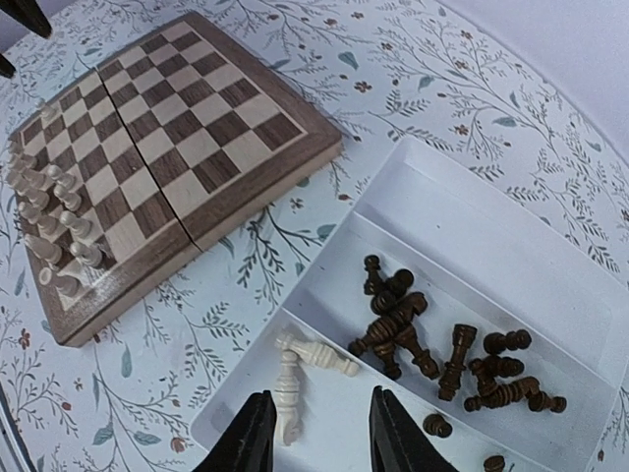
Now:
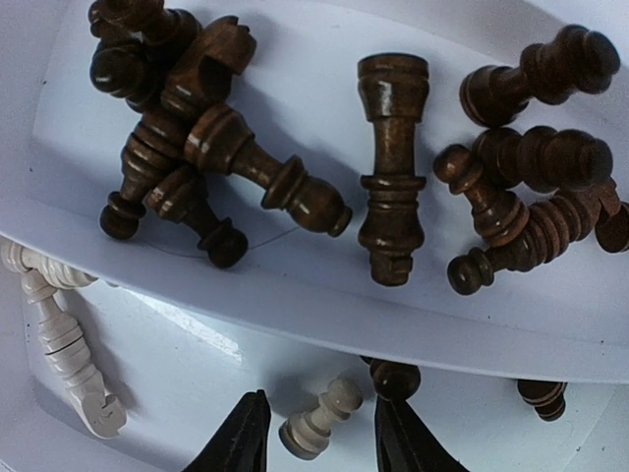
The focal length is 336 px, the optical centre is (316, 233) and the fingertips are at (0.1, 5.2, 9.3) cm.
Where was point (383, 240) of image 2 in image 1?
[447, 383]
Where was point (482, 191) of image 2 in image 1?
[482, 375]
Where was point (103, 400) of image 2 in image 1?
[294, 424]
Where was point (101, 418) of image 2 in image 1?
[289, 433]
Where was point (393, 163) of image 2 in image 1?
[457, 359]
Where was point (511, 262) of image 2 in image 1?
[488, 403]
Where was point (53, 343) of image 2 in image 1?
[288, 388]
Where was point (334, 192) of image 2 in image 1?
[437, 364]
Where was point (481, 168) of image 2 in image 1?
[484, 367]
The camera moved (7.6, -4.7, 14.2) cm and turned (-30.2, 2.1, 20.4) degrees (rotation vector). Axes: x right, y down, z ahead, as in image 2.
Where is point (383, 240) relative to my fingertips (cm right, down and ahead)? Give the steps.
In image 1: (447, 383)
Lens distortion: too large to triangulate
Depth by eye ≈ 7.5 cm
Right of the camera = (x - centre x) × depth / focal length = (383 - 316) × 7.5 / 336 = 1.5 cm
Down from the camera = (y - centre y) × depth / focal length = (240 - 233) × 7.5 / 336 = 0.2 cm
From the fingertips = (right, down, depth) - fingertips = (1.5, 0.2, 7.5) - (0.1, 5.2, 9.3) = (1.4, -5.0, -1.8) cm
Is that point where the fingertips would close? no
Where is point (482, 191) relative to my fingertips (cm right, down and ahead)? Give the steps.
In image 1: (482, 375)
Lens distortion: too large to triangulate
Depth by eye ≈ 7.6 cm
Right of the camera ≈ 4.1 cm
Down from the camera ≈ -1.1 cm
From the fingertips = (right, down, depth) - fingertips = (4.1, -1.1, 7.6) - (0.1, 5.2, 9.3) = (4.0, -6.3, -1.7) cm
Is that point where the fingertips would close? no
